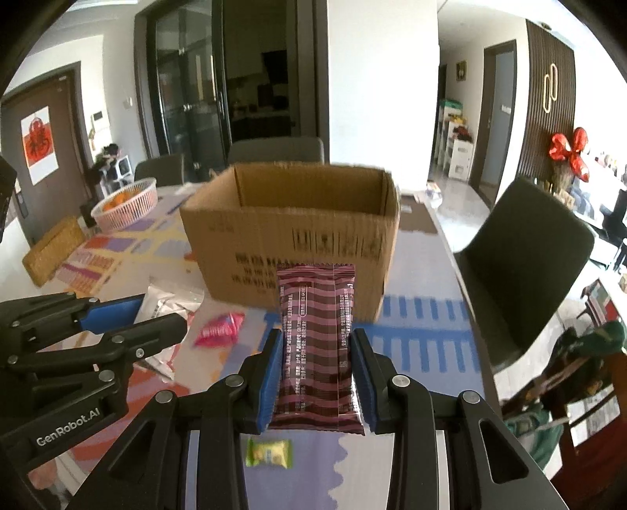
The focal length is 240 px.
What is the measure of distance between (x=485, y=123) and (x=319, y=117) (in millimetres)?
2694

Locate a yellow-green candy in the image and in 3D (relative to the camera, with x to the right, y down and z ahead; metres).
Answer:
(270,451), at (-0.041, 0.162, 0.168)

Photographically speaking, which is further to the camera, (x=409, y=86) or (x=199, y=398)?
(x=409, y=86)

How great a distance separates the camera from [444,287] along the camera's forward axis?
13.23 inches

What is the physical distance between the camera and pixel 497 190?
2.00m

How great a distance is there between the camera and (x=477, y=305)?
0.58m

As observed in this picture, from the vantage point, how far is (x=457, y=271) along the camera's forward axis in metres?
0.36

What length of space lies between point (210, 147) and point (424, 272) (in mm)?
1810

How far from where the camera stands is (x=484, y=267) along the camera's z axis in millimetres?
631

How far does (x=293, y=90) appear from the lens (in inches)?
51.03

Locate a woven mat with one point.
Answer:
[53,251]

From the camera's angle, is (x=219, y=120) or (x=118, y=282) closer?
(x=118, y=282)

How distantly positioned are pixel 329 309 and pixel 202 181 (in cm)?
203.5

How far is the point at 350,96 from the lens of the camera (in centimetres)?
106.3

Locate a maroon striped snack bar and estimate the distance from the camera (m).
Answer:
(316, 337), 0.115 m

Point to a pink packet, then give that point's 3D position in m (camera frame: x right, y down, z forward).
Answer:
[220,330], at (-0.108, 0.066, 0.248)

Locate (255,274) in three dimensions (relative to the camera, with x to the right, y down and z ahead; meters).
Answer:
(-0.070, 0.004, 0.269)

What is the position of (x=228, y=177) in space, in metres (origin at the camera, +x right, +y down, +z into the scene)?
(-0.133, -0.139, 0.325)

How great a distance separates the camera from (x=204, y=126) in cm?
143.1

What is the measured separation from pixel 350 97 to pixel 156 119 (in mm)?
1567

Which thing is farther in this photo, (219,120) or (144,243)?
(219,120)
